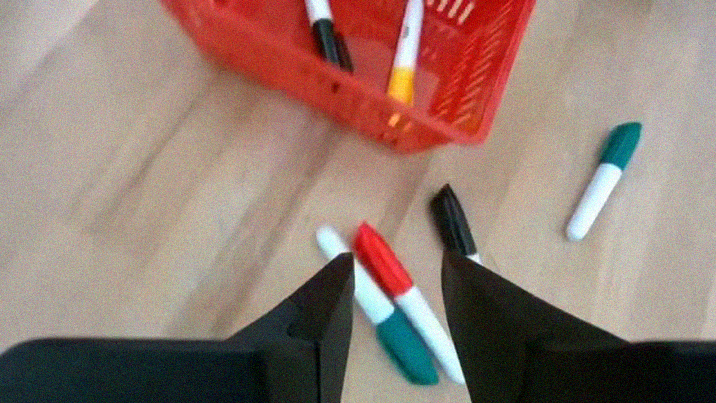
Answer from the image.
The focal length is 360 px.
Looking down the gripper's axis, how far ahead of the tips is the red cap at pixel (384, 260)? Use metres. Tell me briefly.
Something like 0.056 m.
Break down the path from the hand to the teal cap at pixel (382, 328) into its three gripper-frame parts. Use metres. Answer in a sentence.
Shift 0.000 m left, 0.058 m down and 0.041 m forward.
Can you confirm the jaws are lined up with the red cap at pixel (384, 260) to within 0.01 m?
No.
